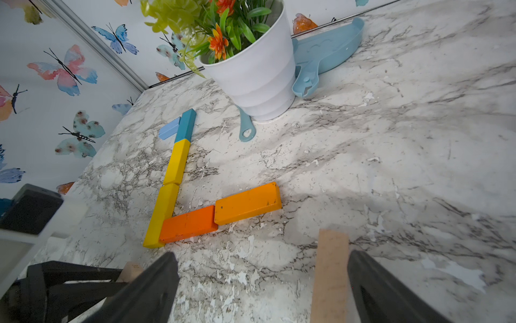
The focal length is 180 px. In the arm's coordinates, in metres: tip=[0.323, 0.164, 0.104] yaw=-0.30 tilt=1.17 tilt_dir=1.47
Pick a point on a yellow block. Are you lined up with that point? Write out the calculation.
Yellow block: at (167, 196)
Going straight down, the gripper lands at: (304, 284)
Gap right in the picture ≈ -0.202 m
Gap up in the picture ≈ 0.115 m
Picture right, in the arm's axes = (cos(yaw), sin(yaw)) = (cos(-0.30), sin(-0.30)) = (0.955, -0.296)
Picture up, in the arm's axes = (-sin(yaw), cos(yaw)) = (0.296, 0.955)
Move = gap right × picture right + gap up × picture up = -0.202 × (0.955, -0.296) + 0.115 × (0.296, 0.955) = (-0.159, 0.170) m
Target = tip + move = (0.323, 0.164) + (-0.159, 0.170) = (0.164, 0.334) m
Length of the move = √((-0.159)² + 0.170²) = 0.233 m
Lined up (within 0.02 m)? 0.233 ≥ 0.02, so no
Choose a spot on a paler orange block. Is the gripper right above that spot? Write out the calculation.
Paler orange block: at (257, 201)
Going straight down, the gripper lands at: (304, 284)
Gap right in the picture ≈ -0.042 m
Gap up in the picture ≈ 0.078 m
Picture right, in the arm's axes = (cos(yaw), sin(yaw)) = (cos(-0.30), sin(-0.30)) = (0.955, -0.296)
Picture up, in the arm's axes = (-sin(yaw), cos(yaw)) = (0.296, 0.955)
Move = gap right × picture right + gap up × picture up = -0.042 × (0.955, -0.296) + 0.078 × (0.296, 0.955) = (-0.017, 0.087) m
Target = tip + move = (0.323, 0.164) + (-0.017, 0.087) = (0.306, 0.251) m
Length of the move = √((-0.017)² + 0.087²) = 0.089 m
Lined up (within 0.02 m)? 0.089 ≥ 0.02, so no
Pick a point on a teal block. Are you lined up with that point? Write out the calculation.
Teal block: at (185, 130)
Going straight down, the gripper lands at: (304, 284)
Gap right in the picture ≈ -0.205 m
Gap up in the picture ≈ 0.254 m
Picture right, in the arm's axes = (cos(yaw), sin(yaw)) = (cos(-0.30), sin(-0.30)) = (0.955, -0.296)
Picture up, in the arm's axes = (-sin(yaw), cos(yaw)) = (0.296, 0.955)
Move = gap right × picture right + gap up × picture up = -0.205 × (0.955, -0.296) + 0.254 × (0.296, 0.955) = (-0.121, 0.303) m
Target = tip + move = (0.323, 0.164) + (-0.121, 0.303) = (0.202, 0.467) m
Length of the move = √((-0.121)² + 0.303²) = 0.326 m
Lined up (within 0.02 m)? 0.326 ≥ 0.02, so no
